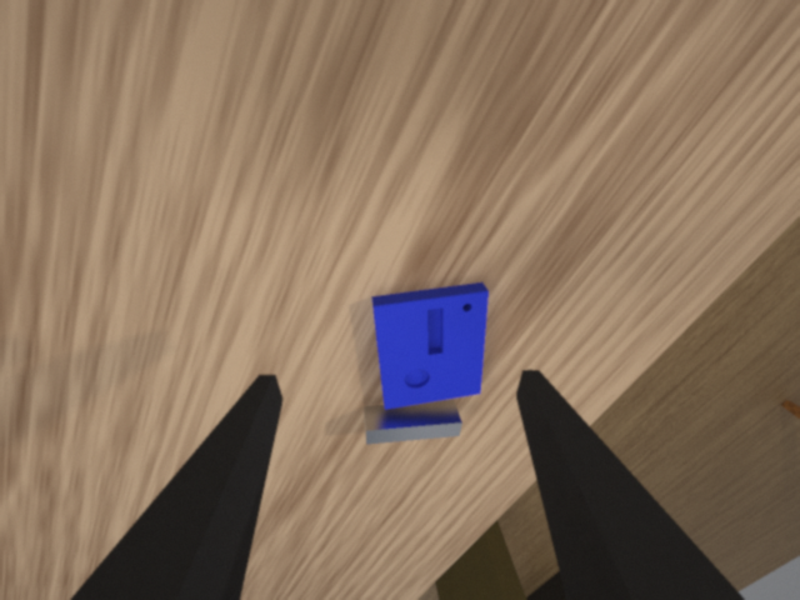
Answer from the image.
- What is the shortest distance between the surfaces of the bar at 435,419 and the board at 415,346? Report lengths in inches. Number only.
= 0.3
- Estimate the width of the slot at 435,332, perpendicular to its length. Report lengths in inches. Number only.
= 0.4
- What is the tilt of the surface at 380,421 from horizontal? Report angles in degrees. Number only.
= 90
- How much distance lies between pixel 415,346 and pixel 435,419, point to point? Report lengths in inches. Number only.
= 2.6
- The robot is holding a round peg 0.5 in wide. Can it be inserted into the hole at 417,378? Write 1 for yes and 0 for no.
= 1
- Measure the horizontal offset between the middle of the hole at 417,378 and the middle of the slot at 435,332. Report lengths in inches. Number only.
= 1.6
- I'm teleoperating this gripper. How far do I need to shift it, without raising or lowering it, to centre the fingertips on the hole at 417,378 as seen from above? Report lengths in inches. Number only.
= 3.8
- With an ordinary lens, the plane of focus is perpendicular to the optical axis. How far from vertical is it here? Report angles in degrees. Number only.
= 57
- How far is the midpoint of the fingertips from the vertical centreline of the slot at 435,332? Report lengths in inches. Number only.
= 2.6
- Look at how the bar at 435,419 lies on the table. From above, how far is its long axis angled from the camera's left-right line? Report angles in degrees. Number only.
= 4
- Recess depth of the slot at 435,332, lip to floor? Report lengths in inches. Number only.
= 0.3
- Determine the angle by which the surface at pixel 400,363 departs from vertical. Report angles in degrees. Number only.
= 90
